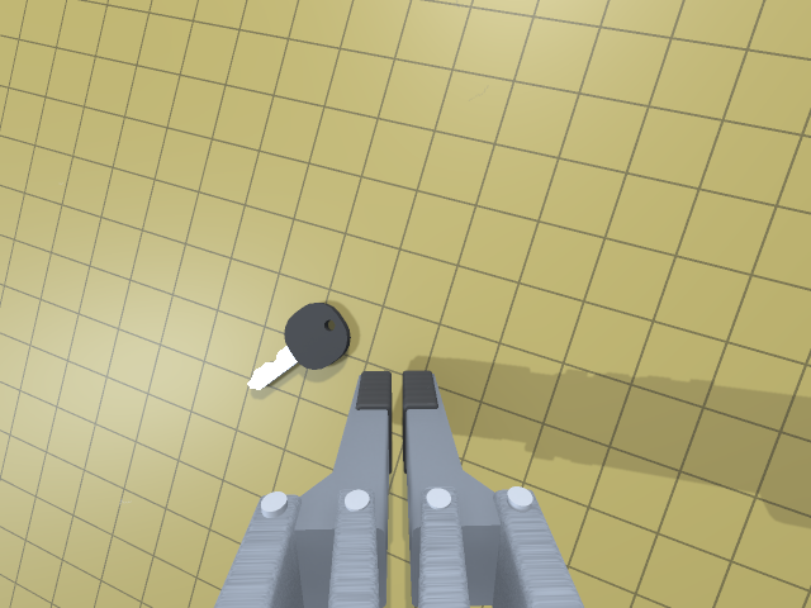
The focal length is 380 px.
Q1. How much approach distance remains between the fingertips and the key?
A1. ~17 mm

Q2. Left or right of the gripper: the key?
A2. Left

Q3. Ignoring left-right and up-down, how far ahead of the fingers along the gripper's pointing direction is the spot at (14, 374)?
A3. ~44 mm

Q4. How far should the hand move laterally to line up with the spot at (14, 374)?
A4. 167 mm to the left

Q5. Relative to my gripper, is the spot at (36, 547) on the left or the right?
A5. Left

